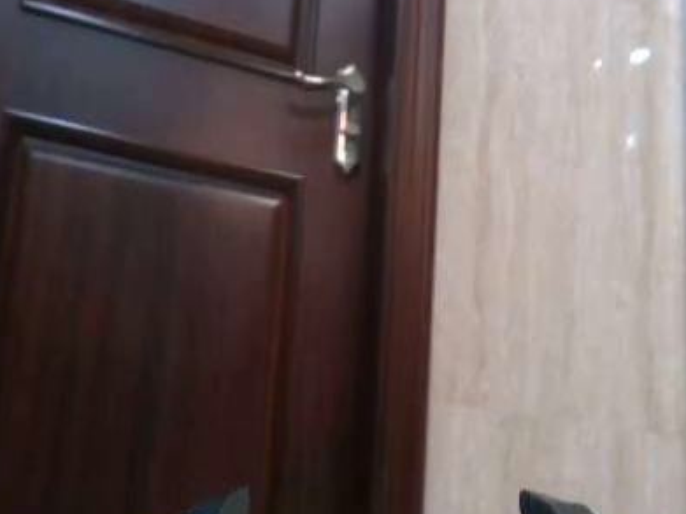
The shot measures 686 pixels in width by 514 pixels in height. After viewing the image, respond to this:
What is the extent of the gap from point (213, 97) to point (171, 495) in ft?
1.59

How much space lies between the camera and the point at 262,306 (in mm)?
928

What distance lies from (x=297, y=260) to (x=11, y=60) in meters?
0.49

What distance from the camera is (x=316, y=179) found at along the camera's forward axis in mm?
989

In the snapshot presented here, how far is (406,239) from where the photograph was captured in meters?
0.89

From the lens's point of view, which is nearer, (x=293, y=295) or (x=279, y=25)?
(x=293, y=295)

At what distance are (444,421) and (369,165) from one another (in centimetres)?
35.9

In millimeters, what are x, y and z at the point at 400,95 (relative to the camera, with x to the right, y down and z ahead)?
(96, -196, 948)

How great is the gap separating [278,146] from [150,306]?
0.29 meters

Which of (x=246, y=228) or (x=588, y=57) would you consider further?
(x=588, y=57)

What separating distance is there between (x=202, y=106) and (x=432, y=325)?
1.512ft

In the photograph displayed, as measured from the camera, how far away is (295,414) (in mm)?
912

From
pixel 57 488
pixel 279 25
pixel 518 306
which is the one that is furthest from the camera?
pixel 279 25

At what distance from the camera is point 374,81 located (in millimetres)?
1044

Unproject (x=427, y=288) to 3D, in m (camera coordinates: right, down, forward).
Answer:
(0.130, 0.037, 0.874)

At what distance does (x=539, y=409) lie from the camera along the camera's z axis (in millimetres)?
908

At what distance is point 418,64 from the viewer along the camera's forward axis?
949mm

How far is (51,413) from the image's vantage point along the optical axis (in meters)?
0.83

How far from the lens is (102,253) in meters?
0.88

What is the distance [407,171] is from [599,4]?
49.5 centimetres

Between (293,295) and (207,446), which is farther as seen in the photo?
(293,295)

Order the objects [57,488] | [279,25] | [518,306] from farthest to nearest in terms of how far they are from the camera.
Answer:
[279,25] > [518,306] > [57,488]

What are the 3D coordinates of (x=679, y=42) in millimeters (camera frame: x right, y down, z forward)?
(667, -316, 1133)
